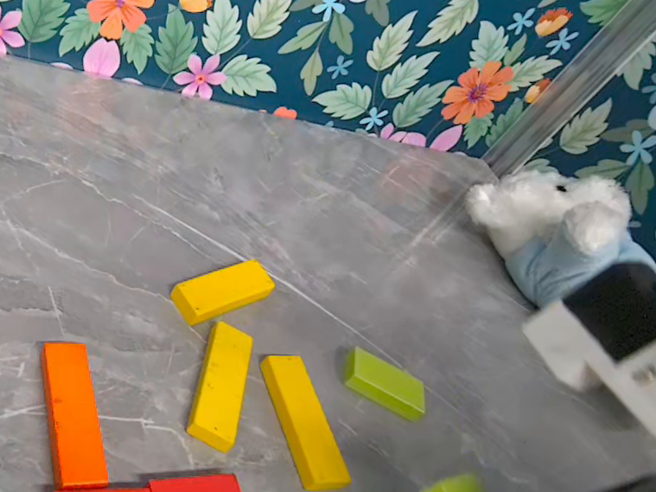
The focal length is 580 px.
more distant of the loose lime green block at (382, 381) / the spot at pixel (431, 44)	spot at pixel (431, 44)
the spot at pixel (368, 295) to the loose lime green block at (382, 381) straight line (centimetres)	10.6
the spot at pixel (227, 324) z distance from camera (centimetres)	46.7
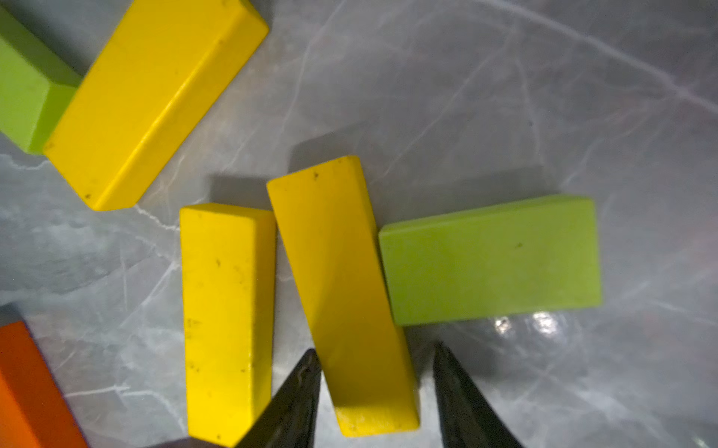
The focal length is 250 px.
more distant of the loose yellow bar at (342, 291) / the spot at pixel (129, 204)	spot at pixel (129, 204)
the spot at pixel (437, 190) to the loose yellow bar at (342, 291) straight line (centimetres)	4.6
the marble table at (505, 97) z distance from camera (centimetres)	8.1
